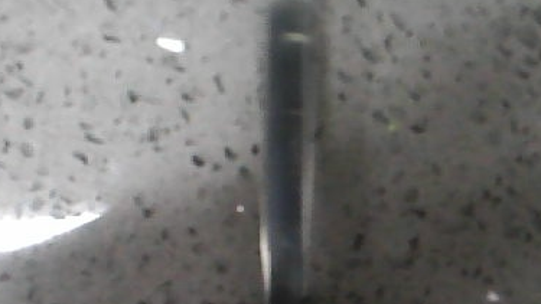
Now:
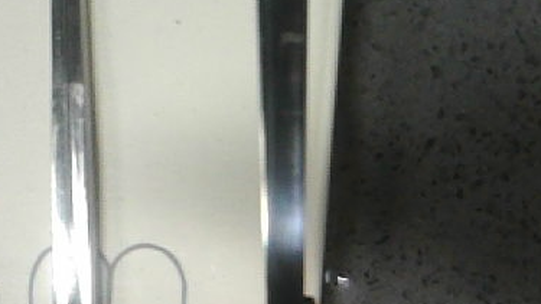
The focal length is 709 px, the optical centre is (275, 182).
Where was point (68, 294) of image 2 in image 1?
out of view
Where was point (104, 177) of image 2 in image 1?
out of view
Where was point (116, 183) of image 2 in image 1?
out of view
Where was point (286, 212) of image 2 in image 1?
moved
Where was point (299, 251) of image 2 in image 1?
moved
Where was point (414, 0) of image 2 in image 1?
out of view
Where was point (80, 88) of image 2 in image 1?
out of view
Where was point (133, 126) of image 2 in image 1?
out of view
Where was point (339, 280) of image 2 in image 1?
out of view
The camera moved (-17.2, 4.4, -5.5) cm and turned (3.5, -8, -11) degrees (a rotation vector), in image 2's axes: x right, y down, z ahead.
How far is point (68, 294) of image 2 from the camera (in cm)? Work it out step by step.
Same point in image 1: out of view, so can't triangulate
Depth by eye: about 21.0 cm
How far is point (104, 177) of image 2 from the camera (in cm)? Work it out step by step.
Same point in image 1: out of view, so can't triangulate
Depth by eye: about 20.5 cm
